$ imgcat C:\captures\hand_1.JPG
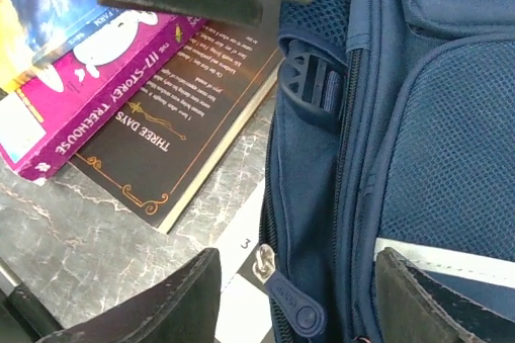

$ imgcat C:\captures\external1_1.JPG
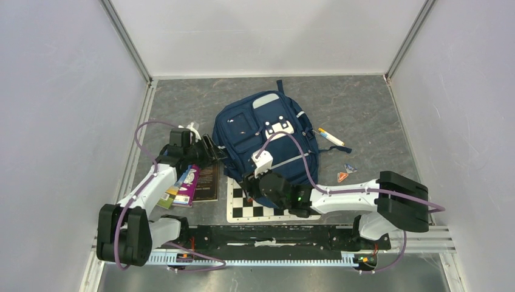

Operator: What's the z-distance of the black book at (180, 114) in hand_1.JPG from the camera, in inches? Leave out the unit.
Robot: 11.5
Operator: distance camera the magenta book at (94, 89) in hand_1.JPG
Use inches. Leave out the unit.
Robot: 11.2
